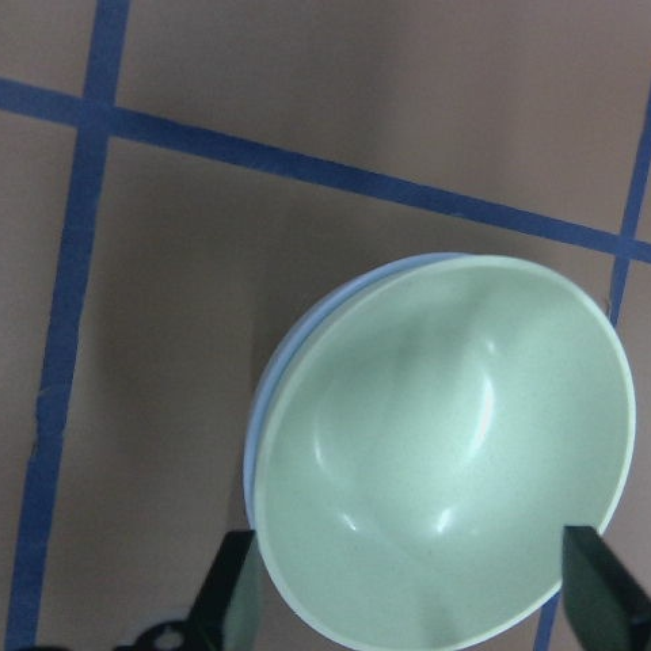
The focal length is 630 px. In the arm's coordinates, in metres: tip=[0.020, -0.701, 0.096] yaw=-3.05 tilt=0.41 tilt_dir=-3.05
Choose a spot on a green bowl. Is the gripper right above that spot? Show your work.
Green bowl: pixel (450, 421)
Going straight down, the gripper lands at: (299, 454)
Offset right in the image ~ 0.070 m
Offset up in the image ~ 0.004 m
Image right, in the arm's axes = (cos(yaw), sin(yaw)) = (cos(-3.05), sin(-3.05)) = (-0.996, -0.091)
Image up, in the arm's axes = (-sin(yaw), cos(yaw)) = (0.091, -0.996)
Move = offset right * image right + offset up * image up = 0.070 * (-0.996, -0.091) + 0.004 * (0.091, -0.996) = (-0.069, -0.010) m
Target = tip + move = (0.020, -0.701) + (-0.069, -0.010) = (-0.049, -0.711) m
Length of the move = sqrt((-0.069)**2 + (-0.010)**2) = 0.070 m
Lined up (within 0.02 m)? 0.070 >= 0.02, so no
